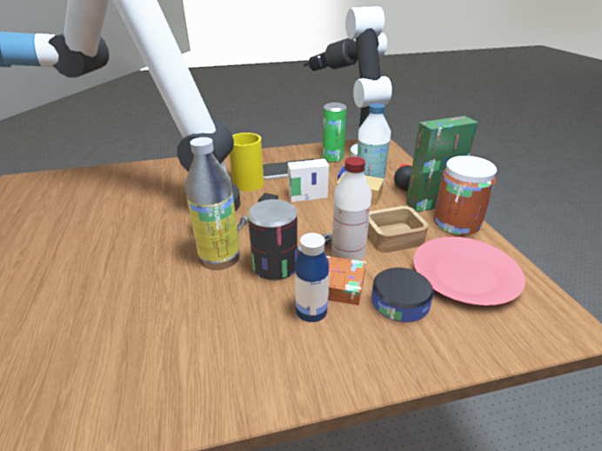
1. is the camera less than 100 cm away from the bottle at (x=351, y=212)
Yes
2. Guess how far the spot at (x=464, y=288) is from the lens.
Approximately 59.9 cm
3. Quick one: depth of the mug at (x=247, y=162)?
Approximately 82.5 cm
4. For this image, determine the depth of the tray at (x=396, y=223).
Approximately 74.7 cm
5. What's the as-the-crow-flies distance from the mug at (x=247, y=162) to the tray at (x=396, y=223)?
Approximately 32.8 cm
6. What's the distance between the spot at (x=497, y=197) and the bottle at (x=351, y=212)?
Approximately 178.4 cm
7. What's the camera depth reading for the spot at (x=424, y=202)?
Approximately 77.7 cm
